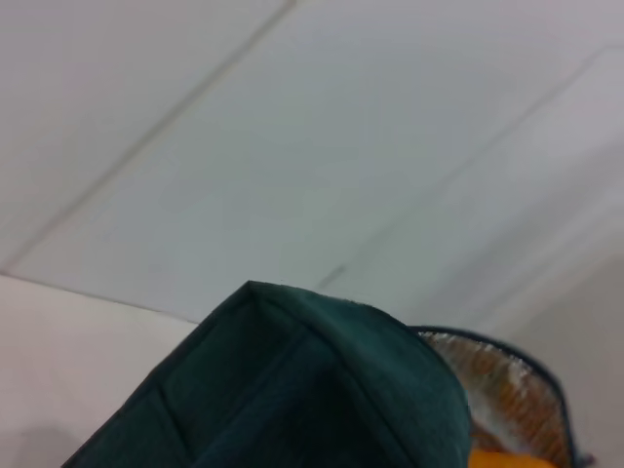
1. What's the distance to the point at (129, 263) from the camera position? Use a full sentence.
The range from the camera to the point at (129, 263) is 51.0 centimeters.
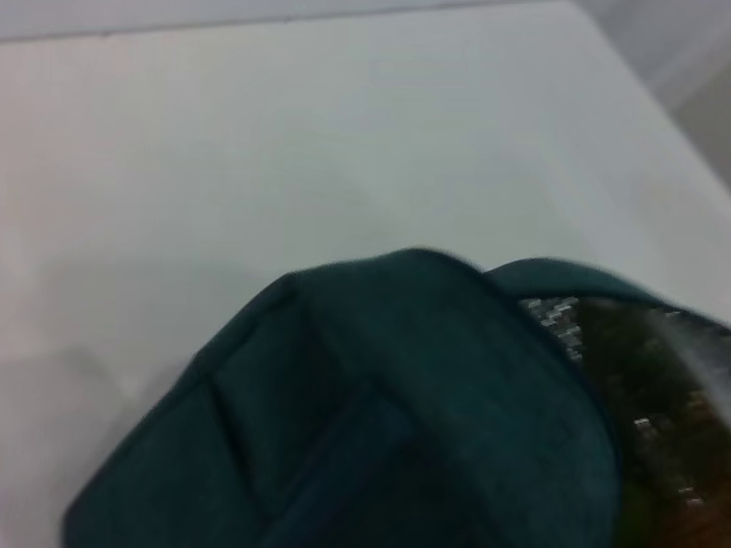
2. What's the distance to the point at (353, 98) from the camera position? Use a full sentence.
The range from the camera to the point at (353, 98) is 52.7 centimeters.
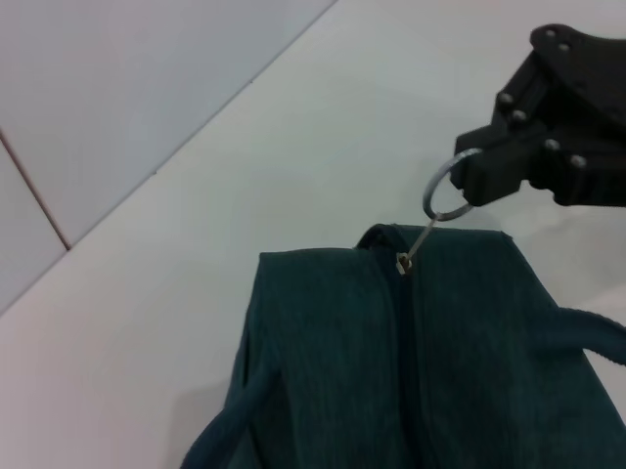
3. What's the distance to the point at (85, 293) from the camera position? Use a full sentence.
The range from the camera to the point at (85, 293) is 41.3 centimeters.
